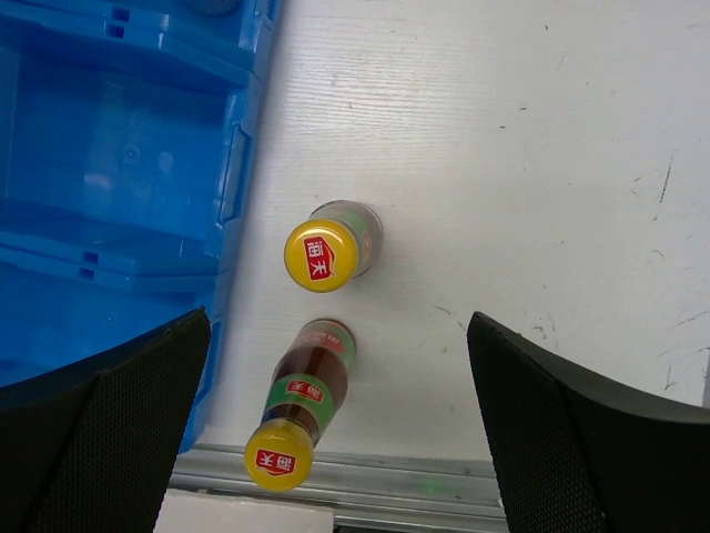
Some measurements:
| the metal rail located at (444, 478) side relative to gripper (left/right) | right |
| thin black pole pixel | not in this picture |
